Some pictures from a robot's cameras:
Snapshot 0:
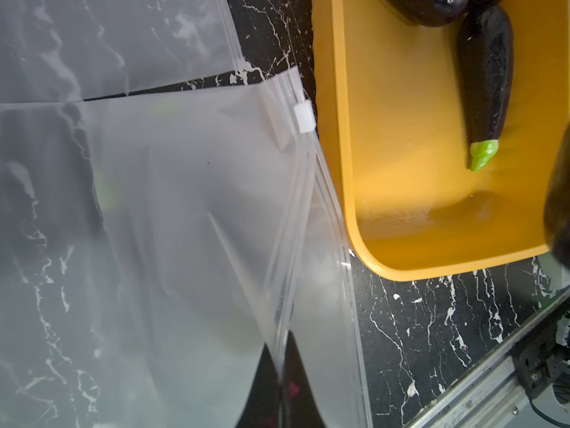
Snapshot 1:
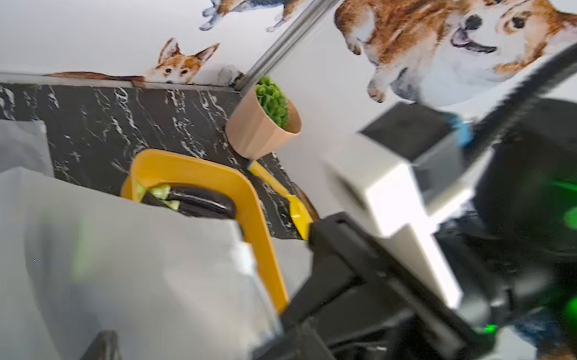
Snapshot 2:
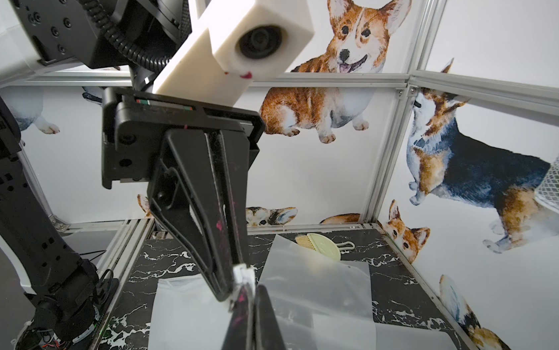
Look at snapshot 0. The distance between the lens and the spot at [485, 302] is 30.5 cm.
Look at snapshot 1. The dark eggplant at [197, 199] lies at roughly 60.0 cm from the camera.
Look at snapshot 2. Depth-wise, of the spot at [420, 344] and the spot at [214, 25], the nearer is the spot at [214, 25].
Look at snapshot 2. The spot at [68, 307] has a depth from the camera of 33.9 cm.
